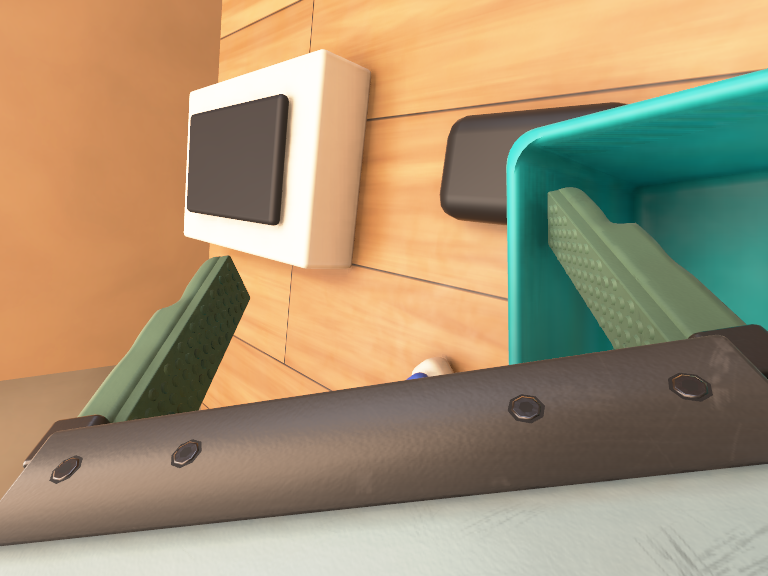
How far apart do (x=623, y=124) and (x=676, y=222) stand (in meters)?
0.123

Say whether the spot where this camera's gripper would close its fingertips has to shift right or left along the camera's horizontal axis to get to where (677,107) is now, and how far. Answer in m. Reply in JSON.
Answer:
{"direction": "right", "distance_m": 0.071}

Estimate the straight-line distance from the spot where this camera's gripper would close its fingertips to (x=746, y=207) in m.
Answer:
0.166

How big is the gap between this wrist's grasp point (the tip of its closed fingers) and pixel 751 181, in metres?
0.168

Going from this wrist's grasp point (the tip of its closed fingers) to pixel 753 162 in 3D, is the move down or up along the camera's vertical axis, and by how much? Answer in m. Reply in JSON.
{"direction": "up", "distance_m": 0.035}

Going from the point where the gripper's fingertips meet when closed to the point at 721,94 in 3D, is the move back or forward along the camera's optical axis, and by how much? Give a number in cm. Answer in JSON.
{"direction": "back", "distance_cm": 5.3}

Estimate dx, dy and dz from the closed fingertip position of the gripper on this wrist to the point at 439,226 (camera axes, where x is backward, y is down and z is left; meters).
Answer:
(-0.202, -0.037, -0.045)

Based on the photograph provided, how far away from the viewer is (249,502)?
0.056m

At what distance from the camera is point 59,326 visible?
115.1 cm

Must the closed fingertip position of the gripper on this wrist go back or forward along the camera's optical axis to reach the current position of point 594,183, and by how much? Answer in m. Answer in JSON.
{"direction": "forward", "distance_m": 0.029}

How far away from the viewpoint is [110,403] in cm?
9.8

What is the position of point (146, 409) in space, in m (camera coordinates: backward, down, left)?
(-0.100, 0.028, 0.056)

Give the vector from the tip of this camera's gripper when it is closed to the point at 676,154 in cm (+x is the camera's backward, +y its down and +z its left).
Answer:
(0.2, -3.3, -10.2)

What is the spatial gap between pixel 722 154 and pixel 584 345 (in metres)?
0.085

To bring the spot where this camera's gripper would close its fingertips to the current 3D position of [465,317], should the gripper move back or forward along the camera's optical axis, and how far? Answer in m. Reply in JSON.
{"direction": "forward", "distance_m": 0.186}

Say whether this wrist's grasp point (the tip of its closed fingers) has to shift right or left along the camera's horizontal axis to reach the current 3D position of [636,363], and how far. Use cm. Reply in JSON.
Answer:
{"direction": "right", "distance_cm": 3.5}

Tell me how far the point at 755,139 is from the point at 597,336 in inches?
3.52

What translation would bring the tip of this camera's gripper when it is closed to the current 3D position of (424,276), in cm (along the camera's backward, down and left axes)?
(-21.4, 0.4, -3.4)

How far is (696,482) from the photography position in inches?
1.79

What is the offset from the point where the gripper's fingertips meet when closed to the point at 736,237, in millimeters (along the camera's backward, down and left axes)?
(-41, -9, -158)
